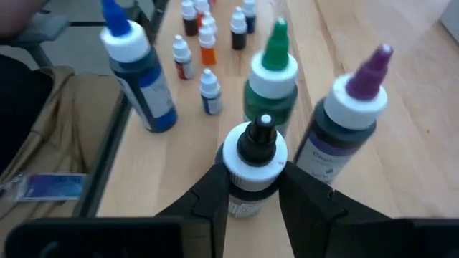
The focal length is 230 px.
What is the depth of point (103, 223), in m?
0.04
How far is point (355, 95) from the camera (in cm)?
11.4
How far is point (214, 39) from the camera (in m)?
0.26
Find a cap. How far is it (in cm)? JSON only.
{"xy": [275, 61], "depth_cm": 12.6}
